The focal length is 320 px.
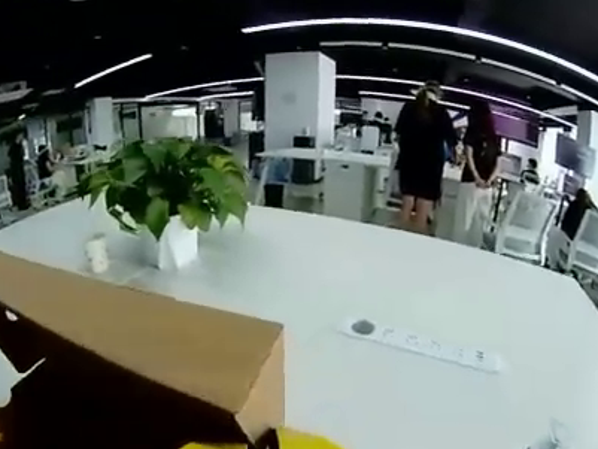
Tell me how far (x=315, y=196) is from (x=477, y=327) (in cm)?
390.3

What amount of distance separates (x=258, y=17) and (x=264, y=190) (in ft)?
8.189

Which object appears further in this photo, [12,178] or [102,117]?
[102,117]

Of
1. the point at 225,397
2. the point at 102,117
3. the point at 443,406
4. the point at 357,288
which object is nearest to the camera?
the point at 225,397

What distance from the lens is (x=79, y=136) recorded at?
16.437ft

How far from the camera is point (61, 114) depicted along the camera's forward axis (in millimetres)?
4600

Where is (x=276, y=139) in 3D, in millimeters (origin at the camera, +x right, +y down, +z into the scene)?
(-375, -1558, 5606)

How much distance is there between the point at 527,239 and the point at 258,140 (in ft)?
15.877

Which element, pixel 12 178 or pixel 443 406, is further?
pixel 12 178

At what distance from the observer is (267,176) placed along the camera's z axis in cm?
413.5

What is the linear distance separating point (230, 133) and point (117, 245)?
17.650 feet

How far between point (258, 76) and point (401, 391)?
6.064m

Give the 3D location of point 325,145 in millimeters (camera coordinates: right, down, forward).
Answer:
(492, -1411, 5487)

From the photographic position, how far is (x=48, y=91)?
162.03 inches

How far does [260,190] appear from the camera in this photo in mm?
4010

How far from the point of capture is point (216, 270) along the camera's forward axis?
0.670 m

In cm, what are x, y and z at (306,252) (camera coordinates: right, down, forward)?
(1.9, 7.1, 79.4)

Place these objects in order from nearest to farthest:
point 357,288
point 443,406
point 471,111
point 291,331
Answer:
1. point 443,406
2. point 291,331
3. point 357,288
4. point 471,111

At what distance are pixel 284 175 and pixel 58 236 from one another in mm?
3586

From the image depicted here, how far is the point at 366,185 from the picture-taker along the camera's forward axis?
3210mm

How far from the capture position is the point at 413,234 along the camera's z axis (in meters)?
0.988

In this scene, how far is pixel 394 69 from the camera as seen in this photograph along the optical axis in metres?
5.646

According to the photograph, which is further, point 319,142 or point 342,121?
point 342,121
